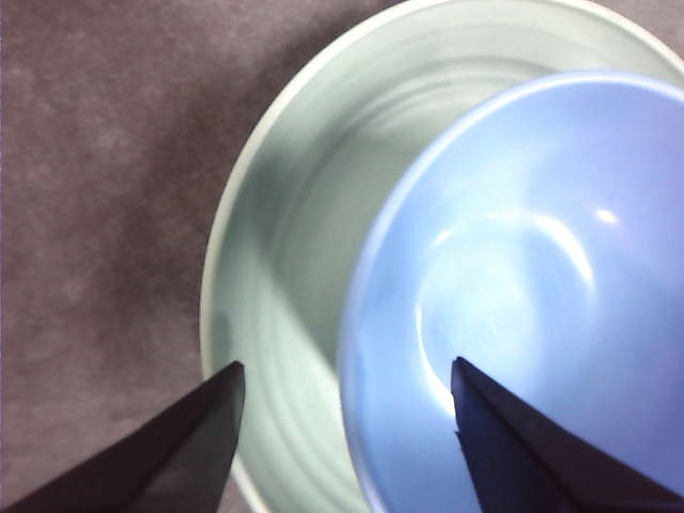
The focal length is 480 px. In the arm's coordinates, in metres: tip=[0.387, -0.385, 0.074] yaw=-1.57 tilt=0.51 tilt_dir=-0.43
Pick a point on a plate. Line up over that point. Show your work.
Plate: at (324, 157)
Where the gripper would land: (353, 373)
Offset right in the image ≈ -0.004 m
Offset up in the image ≈ 0.063 m
Image right, in the arm's axes = (cos(yaw), sin(yaw)) = (cos(-1.57), sin(-1.57)) = (0.001, -1.000)
Image up, in the arm's axes = (-sin(yaw), cos(yaw)) = (1.000, 0.001)
Move = offset right · image right + offset up · image up = -0.004 · (0.001, -1.000) + 0.063 · (1.000, 0.001) = (0.063, 0.004) m
Target = tip + move = (0.387, -0.385) + (0.063, 0.004) = (0.450, -0.381) m
Distance to move = √(0.063² + 0.004²) = 0.063 m
Lined up already (within 0.02 m)? 0.063 ≥ 0.02, so no
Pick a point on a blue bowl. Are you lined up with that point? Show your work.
Blue bowl: at (524, 253)
Where the gripper would land: (353, 373)
Offset right in the image ≈ 0.065 m
Offset up in the image ≈ 0.035 m
Image right, in the arm's axes = (cos(yaw), sin(yaw)) = (cos(-1.57), sin(-1.57)) = (0.001, -1.000)
Image up, in the arm's axes = (-sin(yaw), cos(yaw)) = (1.000, 0.001)
Move = offset right · image right + offset up · image up = 0.065 · (0.001, -1.000) + 0.035 · (1.000, 0.001) = (0.035, -0.065) m
Target = tip + move = (0.387, -0.385) + (0.035, -0.065) = (0.422, -0.450) m
Distance to move = √(0.035² + (-0.065)²) = 0.074 m
Lined up (within 0.02 m)? 0.074 ≥ 0.02, so no
